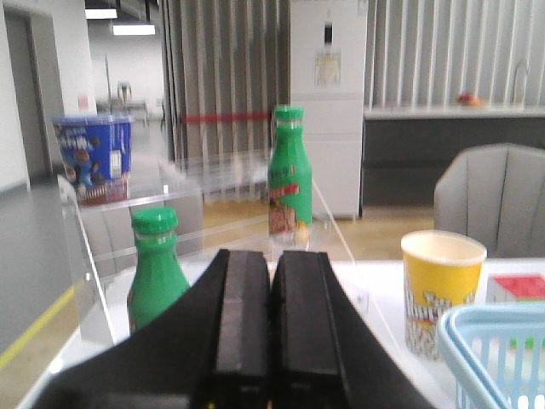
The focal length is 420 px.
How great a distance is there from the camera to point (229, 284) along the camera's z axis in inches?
3.74

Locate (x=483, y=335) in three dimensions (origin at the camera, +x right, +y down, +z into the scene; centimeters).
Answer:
(22.5, 16.0, 45.0)

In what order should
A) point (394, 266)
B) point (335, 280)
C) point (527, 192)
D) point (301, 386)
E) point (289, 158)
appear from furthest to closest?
point (527, 192)
point (394, 266)
point (289, 158)
point (335, 280)
point (301, 386)

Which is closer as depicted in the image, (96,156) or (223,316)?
(223,316)

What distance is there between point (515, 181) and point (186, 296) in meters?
1.88

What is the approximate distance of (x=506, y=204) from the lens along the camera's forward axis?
1.73 metres

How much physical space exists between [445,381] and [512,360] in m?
0.18

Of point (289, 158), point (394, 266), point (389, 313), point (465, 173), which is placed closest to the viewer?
point (289, 158)

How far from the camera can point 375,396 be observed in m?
0.06

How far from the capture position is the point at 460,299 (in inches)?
24.01

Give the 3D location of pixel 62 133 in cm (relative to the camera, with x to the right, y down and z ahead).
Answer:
(-24.0, -5.9, 47.9)

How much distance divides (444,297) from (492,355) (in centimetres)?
15.6

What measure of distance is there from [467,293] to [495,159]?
1313 mm

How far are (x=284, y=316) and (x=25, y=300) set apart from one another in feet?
8.63

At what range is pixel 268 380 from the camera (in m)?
0.07

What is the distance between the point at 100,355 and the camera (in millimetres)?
67

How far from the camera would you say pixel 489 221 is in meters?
1.77

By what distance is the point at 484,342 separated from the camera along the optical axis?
452 mm

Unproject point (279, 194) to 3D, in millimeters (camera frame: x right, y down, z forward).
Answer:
(9, 13, 589)

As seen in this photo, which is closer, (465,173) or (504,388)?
(504,388)

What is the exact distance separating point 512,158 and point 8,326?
2388mm

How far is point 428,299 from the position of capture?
0.62 metres

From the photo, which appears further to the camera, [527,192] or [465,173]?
[465,173]
